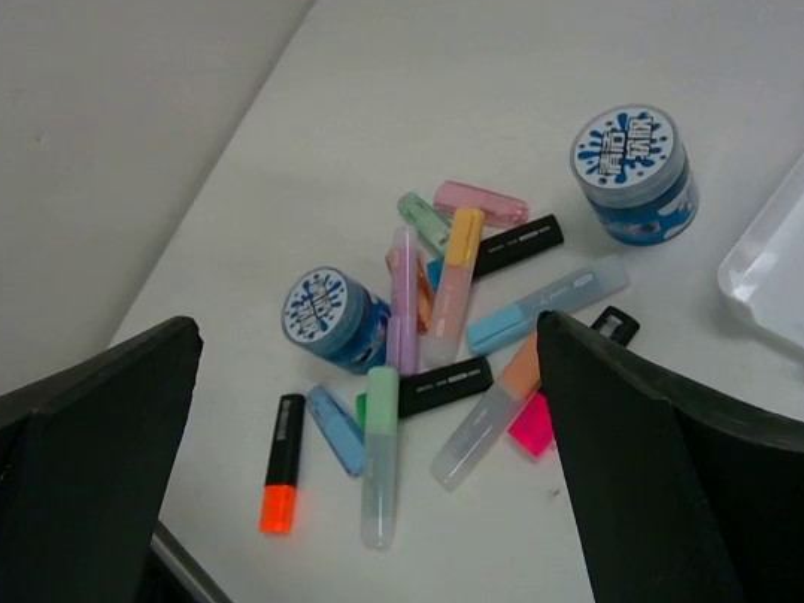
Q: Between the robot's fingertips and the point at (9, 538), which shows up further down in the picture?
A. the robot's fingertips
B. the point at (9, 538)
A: B
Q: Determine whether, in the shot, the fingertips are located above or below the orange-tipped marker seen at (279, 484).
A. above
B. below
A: A
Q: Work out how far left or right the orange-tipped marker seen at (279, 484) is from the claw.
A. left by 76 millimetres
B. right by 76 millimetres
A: A
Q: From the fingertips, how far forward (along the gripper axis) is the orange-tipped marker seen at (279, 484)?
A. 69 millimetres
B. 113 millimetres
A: A
